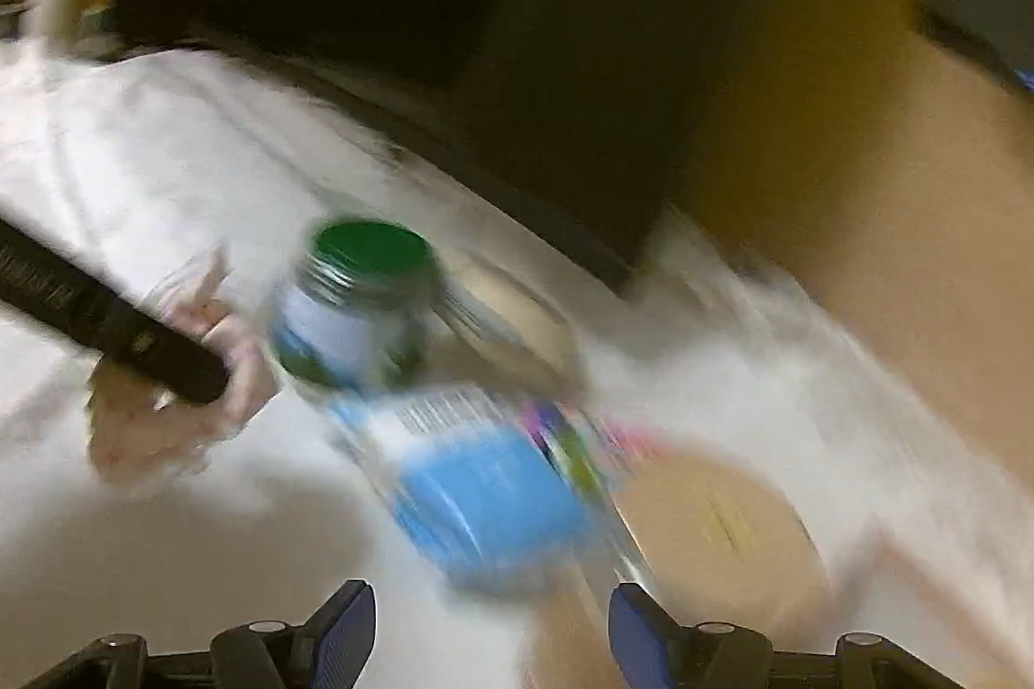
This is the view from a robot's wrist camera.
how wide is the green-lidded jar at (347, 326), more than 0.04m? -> yes
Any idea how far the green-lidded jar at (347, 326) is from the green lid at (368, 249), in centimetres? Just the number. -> 3.9
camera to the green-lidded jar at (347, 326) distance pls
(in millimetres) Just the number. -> 293
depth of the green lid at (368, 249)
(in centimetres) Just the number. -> 30.1
